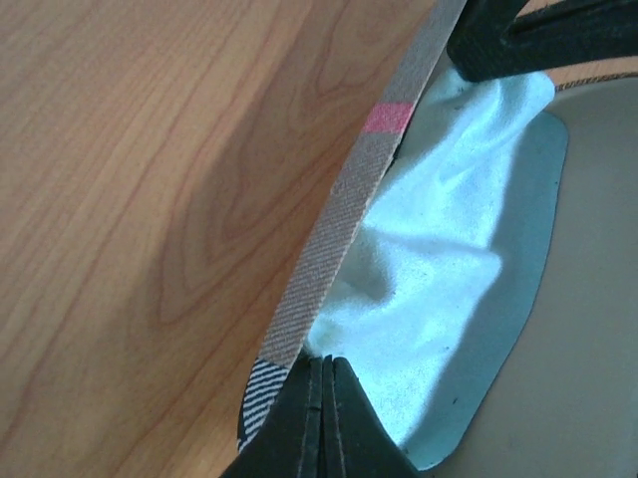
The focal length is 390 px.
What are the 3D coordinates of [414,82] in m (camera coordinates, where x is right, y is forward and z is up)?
(0.026, 0.103, 0.042)

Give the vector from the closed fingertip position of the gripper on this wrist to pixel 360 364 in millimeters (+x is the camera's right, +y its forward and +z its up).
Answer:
(11, 13, 0)

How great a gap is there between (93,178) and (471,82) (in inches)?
4.98

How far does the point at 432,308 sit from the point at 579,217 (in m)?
0.061

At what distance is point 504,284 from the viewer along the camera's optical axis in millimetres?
126

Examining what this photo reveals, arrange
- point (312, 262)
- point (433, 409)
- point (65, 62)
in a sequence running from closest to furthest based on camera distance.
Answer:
1. point (312, 262)
2. point (433, 409)
3. point (65, 62)

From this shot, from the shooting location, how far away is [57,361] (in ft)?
0.383

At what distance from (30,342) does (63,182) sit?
2.02 inches

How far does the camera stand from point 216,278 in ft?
0.424

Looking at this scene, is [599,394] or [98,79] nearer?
[599,394]

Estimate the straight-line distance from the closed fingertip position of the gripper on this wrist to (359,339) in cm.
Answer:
1.7

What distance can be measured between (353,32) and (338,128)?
0.146 ft

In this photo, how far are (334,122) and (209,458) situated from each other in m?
0.121

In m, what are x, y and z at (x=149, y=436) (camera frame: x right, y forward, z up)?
(-0.050, 0.116, -0.059)

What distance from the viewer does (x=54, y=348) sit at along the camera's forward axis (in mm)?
117

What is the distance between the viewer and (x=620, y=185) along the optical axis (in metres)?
0.123

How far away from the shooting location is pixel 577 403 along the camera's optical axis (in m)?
0.111

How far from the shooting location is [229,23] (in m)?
0.150

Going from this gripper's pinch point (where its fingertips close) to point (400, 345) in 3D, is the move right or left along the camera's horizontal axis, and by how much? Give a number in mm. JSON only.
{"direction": "right", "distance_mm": 23}

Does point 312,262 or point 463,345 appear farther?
point 463,345

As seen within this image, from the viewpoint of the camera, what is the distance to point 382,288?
0.351 feet

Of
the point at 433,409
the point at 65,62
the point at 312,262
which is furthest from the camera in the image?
the point at 65,62

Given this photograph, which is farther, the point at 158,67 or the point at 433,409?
the point at 158,67

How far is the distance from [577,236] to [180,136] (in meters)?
0.139

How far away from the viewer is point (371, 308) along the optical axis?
105 millimetres

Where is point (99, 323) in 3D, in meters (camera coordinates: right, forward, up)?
(-0.068, 0.121, -0.026)

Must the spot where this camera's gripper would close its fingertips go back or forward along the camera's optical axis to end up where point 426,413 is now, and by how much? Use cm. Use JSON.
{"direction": "forward", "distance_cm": 2.2}
